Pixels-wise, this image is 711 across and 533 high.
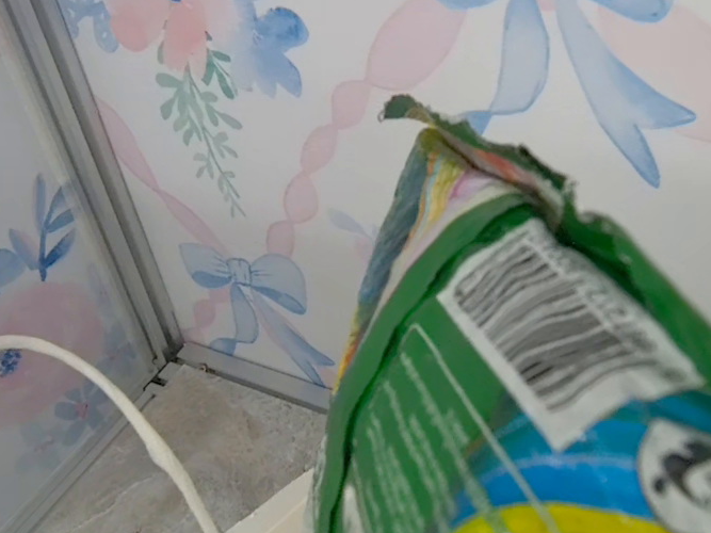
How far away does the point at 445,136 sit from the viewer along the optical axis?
132mm

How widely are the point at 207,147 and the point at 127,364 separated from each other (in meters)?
0.274

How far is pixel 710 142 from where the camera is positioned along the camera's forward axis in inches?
15.45

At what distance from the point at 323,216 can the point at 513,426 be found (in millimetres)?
507

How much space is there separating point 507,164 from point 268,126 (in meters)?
0.460

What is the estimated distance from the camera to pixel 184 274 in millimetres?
717

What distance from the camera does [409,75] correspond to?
1.536 ft

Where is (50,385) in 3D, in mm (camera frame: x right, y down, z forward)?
(-282, 105, 688)

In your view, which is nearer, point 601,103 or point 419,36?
point 601,103

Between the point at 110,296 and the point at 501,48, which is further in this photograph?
the point at 110,296

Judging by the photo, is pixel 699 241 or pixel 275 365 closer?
pixel 699 241

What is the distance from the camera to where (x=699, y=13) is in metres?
0.361

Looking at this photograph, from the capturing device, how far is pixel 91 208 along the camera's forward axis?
0.680m

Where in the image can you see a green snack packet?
[542, 434]

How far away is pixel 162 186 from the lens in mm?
657

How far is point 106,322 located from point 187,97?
0.852ft

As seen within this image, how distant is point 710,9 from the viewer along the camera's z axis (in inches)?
14.10

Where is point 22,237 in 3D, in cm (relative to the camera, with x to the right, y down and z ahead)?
(-28.1, -2.2, 63.5)
